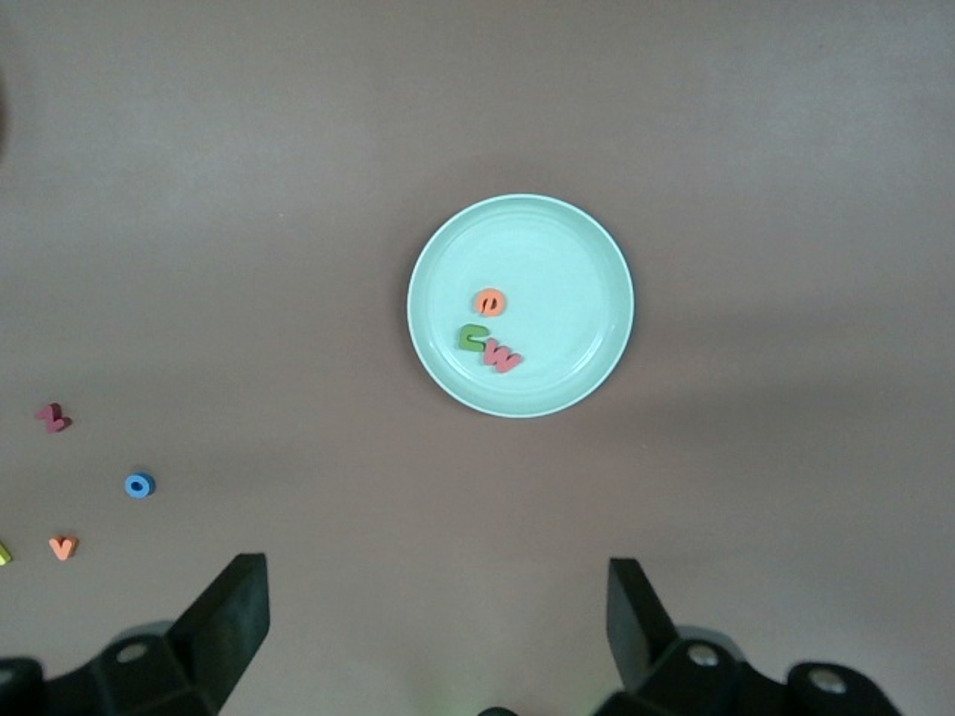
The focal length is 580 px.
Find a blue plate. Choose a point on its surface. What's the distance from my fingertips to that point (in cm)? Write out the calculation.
Where the fingertips would meet: at (443, 570), depth: about 16.4 cm
Blue plate: at (531, 246), depth: about 51.4 cm
Forward = object depth - fingertip depth = 51.4 - 16.4 = 35.0 cm
Right of the fingertips: about 5.6 cm
Down from the fingertips: about -16.1 cm
Straight-line distance = sqrt(forward^2 + right^2 + down^2) = sqrt(35.0^2 + 5.6^2 + (-16.1)^2) = 38.9 cm
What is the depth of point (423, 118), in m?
0.494
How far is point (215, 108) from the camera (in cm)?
49.5
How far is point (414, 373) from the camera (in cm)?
54.9
